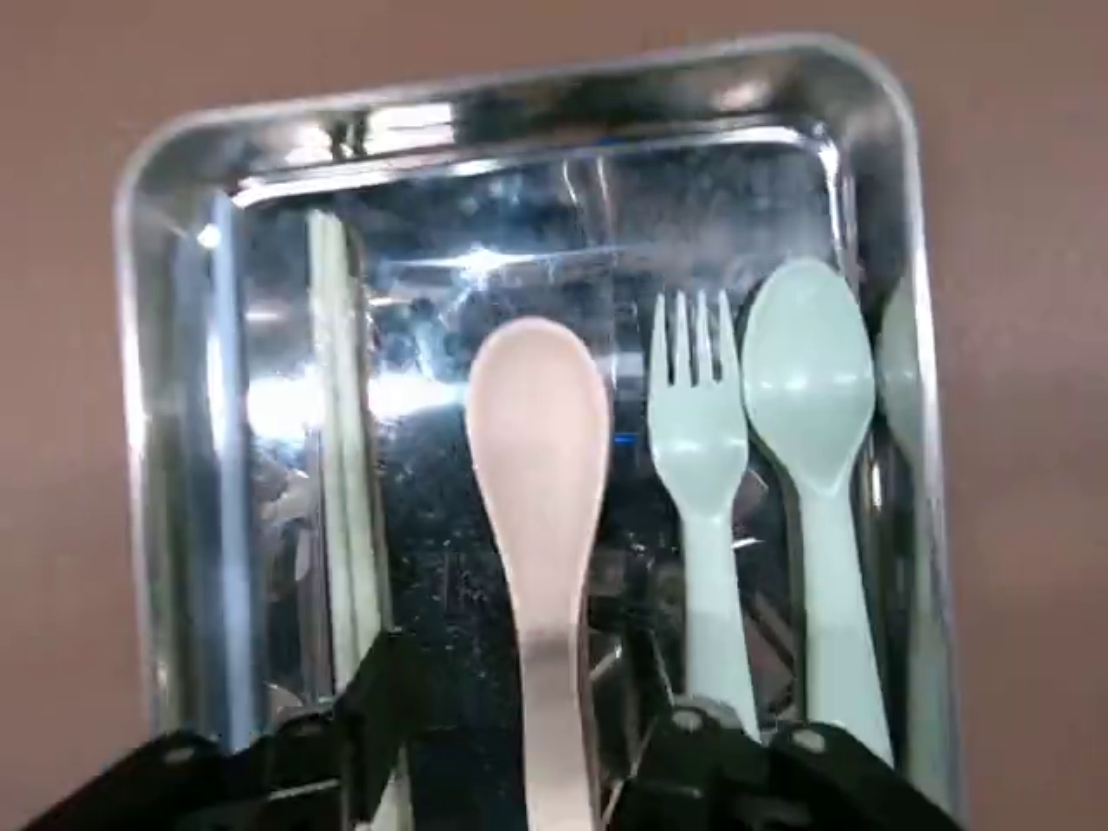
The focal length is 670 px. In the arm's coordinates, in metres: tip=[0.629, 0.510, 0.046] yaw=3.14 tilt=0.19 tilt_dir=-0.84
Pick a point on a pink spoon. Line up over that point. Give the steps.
Pink spoon: pixel (539, 450)
Spot straight below the gripper: (527, 640)
Error right in the picture: about 0.002 m
Error up in the picture: about 0.047 m
Picture right, in the arm's axes = (cos(yaw), sin(yaw)) = (cos(3.14), sin(3.14)) = (-1.000, 0.002)
Picture up, in the arm's axes = (-sin(yaw), cos(yaw)) = (-0.002, -1.000)
Move = error right * picture right + error up * picture up = 0.002 * (-1.000, 0.002) + 0.047 * (-0.002, -1.000) = (-0.002, -0.047) m
Goal = tip + move = (0.629, 0.510) + (-0.002, -0.047) = (0.627, 0.463) m
Distance to move = sqrt((-0.002)^2 + (-0.047)^2) = 0.047 m
Already lined up (within 0.02 m)? 0.047 >= 0.02, so no
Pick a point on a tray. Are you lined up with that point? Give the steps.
Tray: pixel (518, 78)
Spot straight below the gripper: (527, 640)
Error right in the picture: about -0.001 m
Error up in the picture: about 0.139 m
Picture right, in the arm's axes = (cos(yaw), sin(yaw)) = (cos(3.14), sin(3.14)) = (-1.000, 0.002)
Picture up, in the arm's axes = (-sin(yaw), cos(yaw)) = (-0.002, -1.000)
Move = error right * picture right + error up * picture up = -0.001 * (-1.000, 0.002) + 0.139 * (-0.002, -1.000) = (0.001, -0.139) m
Goal = tip + move = (0.629, 0.510) + (0.001, -0.139) = (0.630, 0.371) m
Distance to move = sqrt(0.001^2 + (-0.139)^2) = 0.139 m
Lined up (within 0.02 m)? 0.139 >= 0.02, so no
